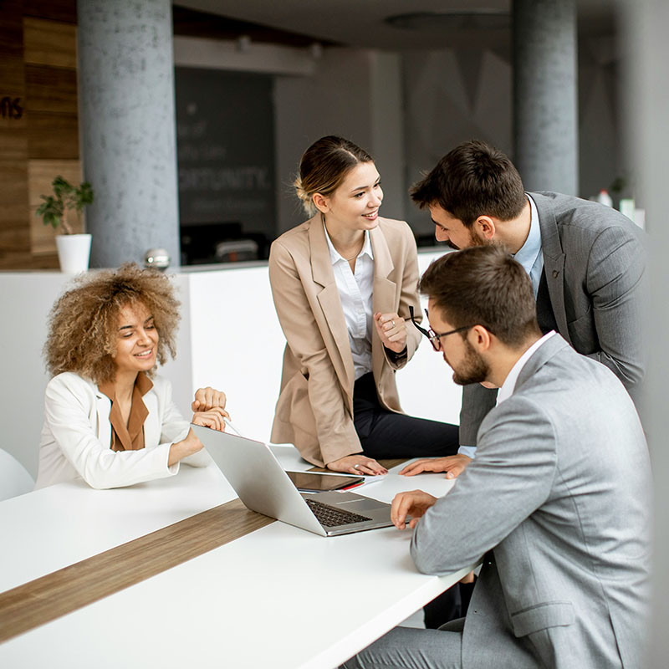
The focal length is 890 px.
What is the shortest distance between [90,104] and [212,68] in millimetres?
6025

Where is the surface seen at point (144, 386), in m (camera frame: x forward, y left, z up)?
(2.66, 0.57, -0.16)

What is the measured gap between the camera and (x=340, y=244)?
277 centimetres

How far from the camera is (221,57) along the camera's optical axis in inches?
392

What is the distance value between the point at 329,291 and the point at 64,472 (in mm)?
927

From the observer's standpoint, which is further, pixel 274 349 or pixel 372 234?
pixel 274 349

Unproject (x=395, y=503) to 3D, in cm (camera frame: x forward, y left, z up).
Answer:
(191, -13, -36)

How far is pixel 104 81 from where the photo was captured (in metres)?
4.31

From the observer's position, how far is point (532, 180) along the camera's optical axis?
7.28 metres

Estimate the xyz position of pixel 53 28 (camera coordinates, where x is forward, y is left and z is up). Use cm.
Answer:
(693, 219, 238)

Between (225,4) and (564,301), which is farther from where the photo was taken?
(225,4)

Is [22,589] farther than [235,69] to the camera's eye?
No

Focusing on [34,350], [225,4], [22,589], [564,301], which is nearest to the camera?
[22,589]

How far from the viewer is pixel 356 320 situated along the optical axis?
277 cm

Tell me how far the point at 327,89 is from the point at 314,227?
30.0 ft

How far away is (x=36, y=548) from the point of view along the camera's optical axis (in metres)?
1.90

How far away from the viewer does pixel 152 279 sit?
110 inches

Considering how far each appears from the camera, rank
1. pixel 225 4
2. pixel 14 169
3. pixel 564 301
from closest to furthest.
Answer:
pixel 564 301 → pixel 14 169 → pixel 225 4

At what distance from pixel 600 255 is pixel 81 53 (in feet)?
10.1

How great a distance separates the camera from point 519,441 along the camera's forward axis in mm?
1605

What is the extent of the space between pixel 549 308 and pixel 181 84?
8783 mm

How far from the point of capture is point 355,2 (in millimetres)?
8195

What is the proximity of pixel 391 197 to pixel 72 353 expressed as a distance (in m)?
9.91
